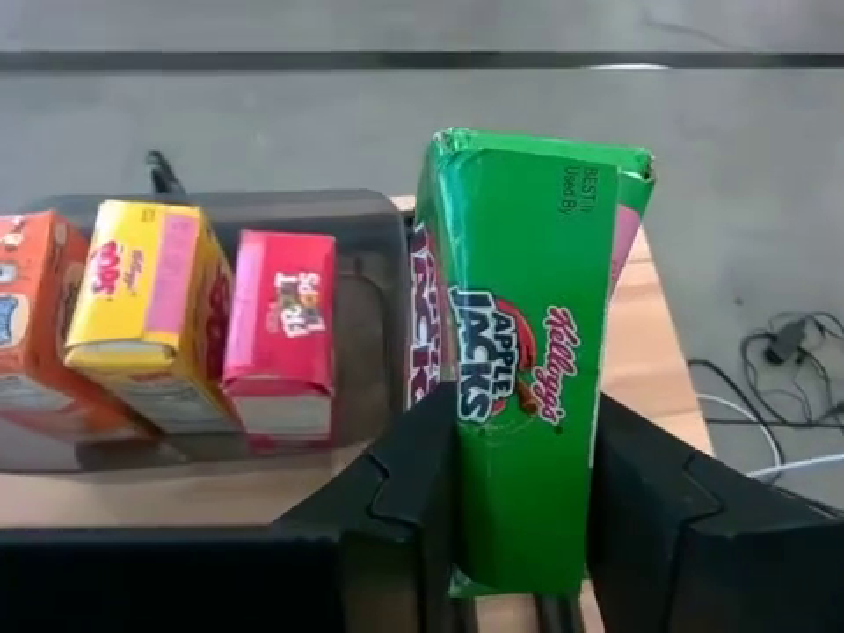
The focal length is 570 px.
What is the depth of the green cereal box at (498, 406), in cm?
8.5
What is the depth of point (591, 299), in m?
0.083
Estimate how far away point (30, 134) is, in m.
1.389
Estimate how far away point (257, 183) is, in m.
1.412
